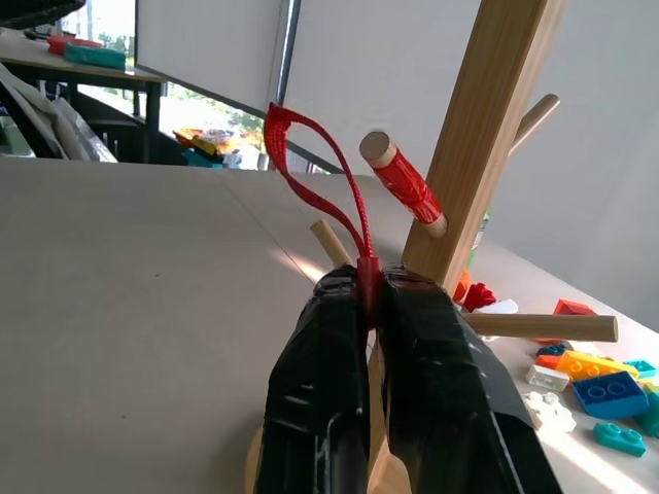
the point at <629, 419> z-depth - 0.341 m
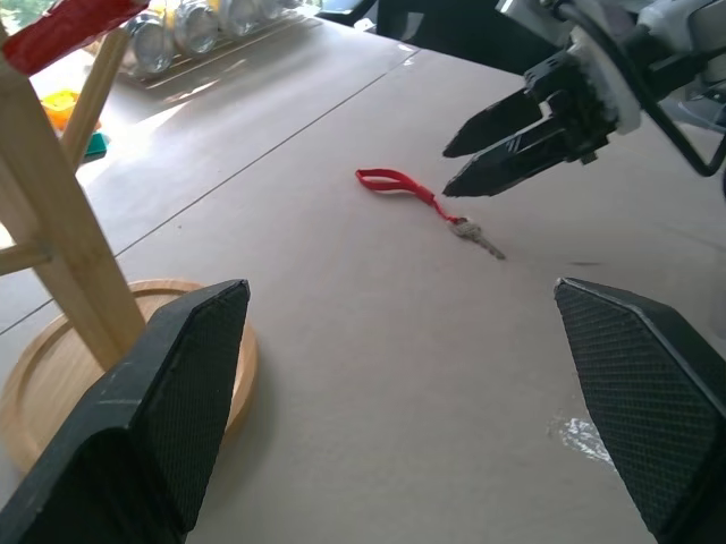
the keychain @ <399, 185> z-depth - 0.383 m
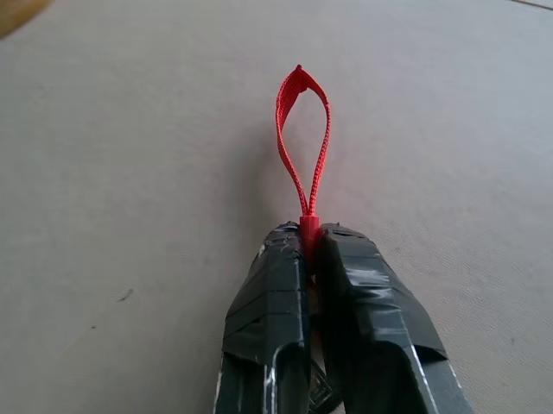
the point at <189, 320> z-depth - 0.097 m
